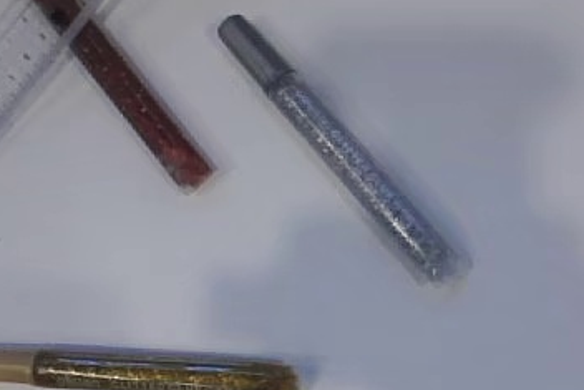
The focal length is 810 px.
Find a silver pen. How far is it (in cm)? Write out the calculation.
Location: (432, 261)
Endpoints: (222, 22), (448, 278)
Span in pixels = √((448 - 222)² + (278 - 22)²) = 341 px
Real span ≈ 13.0 cm
Depth = focal length × real span / span in pixels = 810 × 13.0 / 341 = 30.9 cm
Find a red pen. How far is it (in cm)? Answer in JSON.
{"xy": [105, 62], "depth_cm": 31.4}
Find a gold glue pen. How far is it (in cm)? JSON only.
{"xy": [156, 374], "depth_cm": 29.7}
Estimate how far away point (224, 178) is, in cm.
31.4
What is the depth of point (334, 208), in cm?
30.8
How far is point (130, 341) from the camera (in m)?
0.311
